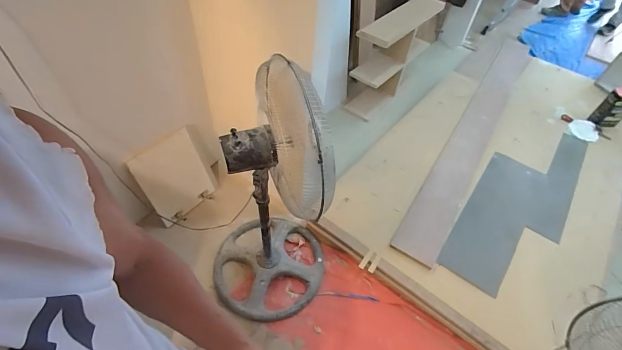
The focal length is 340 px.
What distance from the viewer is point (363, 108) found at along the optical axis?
2091 mm

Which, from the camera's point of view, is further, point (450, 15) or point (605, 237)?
point (450, 15)

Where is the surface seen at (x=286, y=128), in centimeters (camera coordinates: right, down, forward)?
(-7.2, -13.6, 99.8)

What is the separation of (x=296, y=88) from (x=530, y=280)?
126.9 centimetres

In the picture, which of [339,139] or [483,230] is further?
[339,139]

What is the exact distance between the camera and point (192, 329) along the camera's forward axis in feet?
1.54

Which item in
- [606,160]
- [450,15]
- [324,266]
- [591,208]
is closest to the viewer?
[324,266]

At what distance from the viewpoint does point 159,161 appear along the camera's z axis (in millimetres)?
1441

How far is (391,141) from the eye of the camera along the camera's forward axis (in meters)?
1.89

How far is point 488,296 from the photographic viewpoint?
1376mm

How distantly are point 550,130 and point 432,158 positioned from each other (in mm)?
792

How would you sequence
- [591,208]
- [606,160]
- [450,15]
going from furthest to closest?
[450,15]
[606,160]
[591,208]

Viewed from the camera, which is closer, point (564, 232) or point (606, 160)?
point (564, 232)

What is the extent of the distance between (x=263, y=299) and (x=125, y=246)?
1090 millimetres

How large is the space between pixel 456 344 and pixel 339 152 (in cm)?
102.0

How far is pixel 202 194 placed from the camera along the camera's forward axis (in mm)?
1663

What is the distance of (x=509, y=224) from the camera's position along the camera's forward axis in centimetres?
162.4

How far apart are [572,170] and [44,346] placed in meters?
2.26

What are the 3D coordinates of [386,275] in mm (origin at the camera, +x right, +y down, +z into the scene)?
(320, 427, 1457)

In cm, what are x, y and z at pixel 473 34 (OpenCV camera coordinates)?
(119.7, -103.5, 252.3)

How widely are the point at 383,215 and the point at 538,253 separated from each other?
2.269ft

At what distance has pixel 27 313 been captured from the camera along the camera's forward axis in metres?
0.17

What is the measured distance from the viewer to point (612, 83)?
209.7 cm
